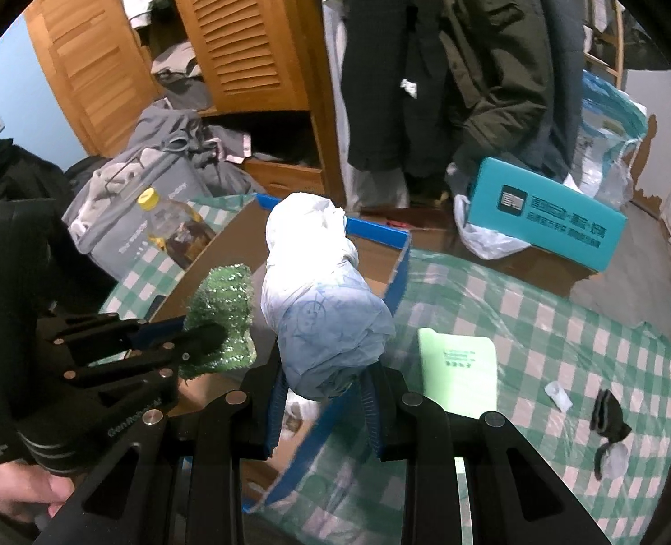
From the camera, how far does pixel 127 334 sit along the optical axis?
0.454 feet

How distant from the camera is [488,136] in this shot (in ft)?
1.255

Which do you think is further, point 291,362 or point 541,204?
point 541,204

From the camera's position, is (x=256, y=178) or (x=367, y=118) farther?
(x=256, y=178)

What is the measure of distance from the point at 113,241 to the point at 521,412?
791mm

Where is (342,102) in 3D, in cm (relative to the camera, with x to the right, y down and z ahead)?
(2.0, -40.2, 57.0)

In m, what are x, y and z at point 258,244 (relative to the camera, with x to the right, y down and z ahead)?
(-0.115, -0.042, 0.406)

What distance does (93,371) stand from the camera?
0.087 metres

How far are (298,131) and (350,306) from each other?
110.1 cm

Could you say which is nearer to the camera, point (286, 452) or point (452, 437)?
point (452, 437)

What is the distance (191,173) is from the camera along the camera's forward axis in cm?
59.5

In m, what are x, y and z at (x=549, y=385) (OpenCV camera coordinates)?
(0.283, 0.145, 0.263)

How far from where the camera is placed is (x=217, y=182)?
859 mm

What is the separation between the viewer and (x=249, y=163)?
0.942 meters

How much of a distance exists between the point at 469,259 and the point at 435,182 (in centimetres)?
35.7

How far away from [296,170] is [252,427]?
89.1 centimetres

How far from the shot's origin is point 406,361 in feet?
1.012

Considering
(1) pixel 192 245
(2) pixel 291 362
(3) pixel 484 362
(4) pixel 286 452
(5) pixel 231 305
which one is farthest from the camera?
(1) pixel 192 245

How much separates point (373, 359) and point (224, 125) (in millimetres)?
1115

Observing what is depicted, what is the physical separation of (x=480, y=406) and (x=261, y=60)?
2.814ft

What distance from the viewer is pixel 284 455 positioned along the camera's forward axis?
0.877ft

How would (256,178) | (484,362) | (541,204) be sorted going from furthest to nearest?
(256,178) > (541,204) > (484,362)

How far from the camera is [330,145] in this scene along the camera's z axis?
771 mm
